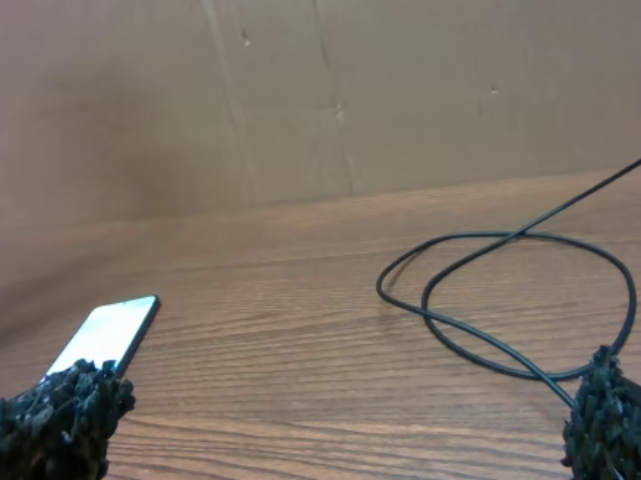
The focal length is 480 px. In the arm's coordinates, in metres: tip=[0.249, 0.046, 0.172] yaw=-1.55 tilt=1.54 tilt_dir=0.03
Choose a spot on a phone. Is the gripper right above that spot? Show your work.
Phone: at (107, 338)
Spot straight below the gripper: below the picture
Gap right in the picture ~ -0.272 m
Gap up in the picture ~ 0.278 m
Picture right, in the arm's axes = (cos(yaw), sin(yaw)) = (cos(-1.55), sin(-1.55)) = (0.021, -1.000)
Picture up, in the arm's axes = (-sin(yaw), cos(yaw)) = (1.000, 0.021)
Move = gap right * picture right + gap up * picture up = -0.272 * (0.021, -1.000) + 0.278 * (1.000, 0.021) = (0.272, 0.278) m
Target = tip + move = (0.249, 0.046) + (0.272, 0.278) = (0.521, 0.324) m
Length of the move = sqrt(0.272**2 + 0.278**2) = 0.389 m
Lined up (within 0.02 m)? 0.389 >= 0.02, so no
